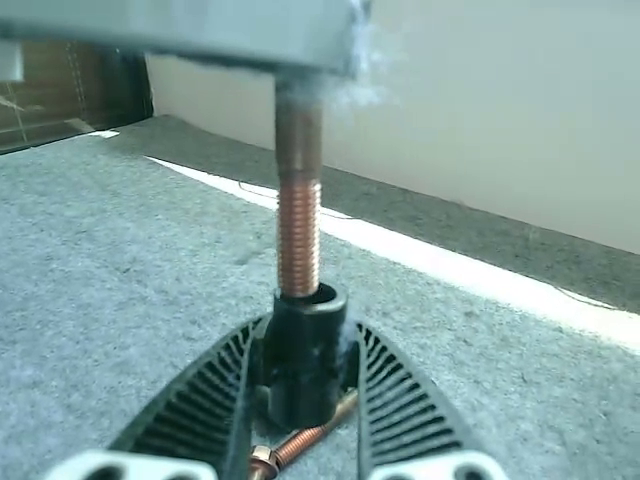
* **camera-to-spot at (169,311) distance:** 33 centimeters
* **line length the spot at (48,262) to the spot at (169,311):** 13 centimeters
* **depth of the spot at (336,120):** 55 centimeters
* **straight-line distance the spot at (213,151) to the spot at (251,137):** 6 centimeters
* **camera proximity the spot at (251,137) vs the spot at (48,262):** the spot at (48,262)
